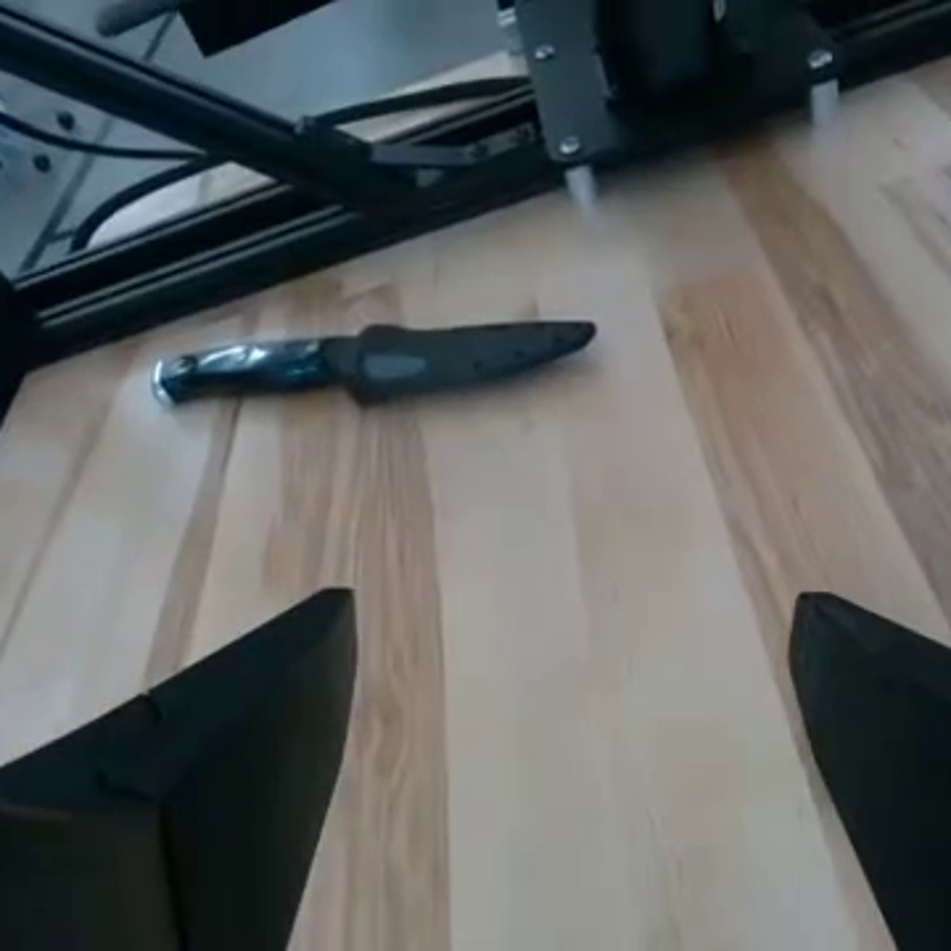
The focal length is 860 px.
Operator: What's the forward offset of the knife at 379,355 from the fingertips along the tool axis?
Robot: about 228 millimetres
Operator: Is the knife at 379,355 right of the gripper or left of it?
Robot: left
